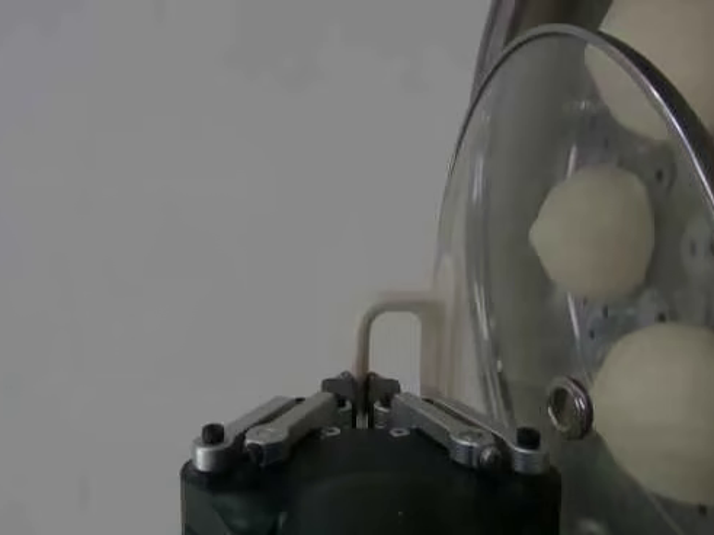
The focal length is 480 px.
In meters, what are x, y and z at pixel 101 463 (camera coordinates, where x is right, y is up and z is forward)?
(-0.289, -0.220, 0.518)

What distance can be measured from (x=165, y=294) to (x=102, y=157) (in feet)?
0.54

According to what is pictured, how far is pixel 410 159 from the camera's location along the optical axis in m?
0.52

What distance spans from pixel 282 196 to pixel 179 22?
216 millimetres

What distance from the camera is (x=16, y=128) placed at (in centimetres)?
50.0

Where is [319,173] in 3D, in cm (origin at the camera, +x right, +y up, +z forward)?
(-4.1, 10.0, 51.4)

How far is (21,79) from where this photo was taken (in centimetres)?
49.7

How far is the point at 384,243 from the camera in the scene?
0.52 m

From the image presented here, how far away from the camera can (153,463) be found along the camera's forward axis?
520 millimetres

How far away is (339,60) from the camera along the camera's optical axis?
0.51 metres

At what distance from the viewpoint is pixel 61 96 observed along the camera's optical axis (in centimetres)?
50.0

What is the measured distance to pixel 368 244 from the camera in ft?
1.70

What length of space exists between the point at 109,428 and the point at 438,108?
50.4 cm

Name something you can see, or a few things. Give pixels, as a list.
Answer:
- handle (364,342)

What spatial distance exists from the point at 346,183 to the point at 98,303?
303 mm
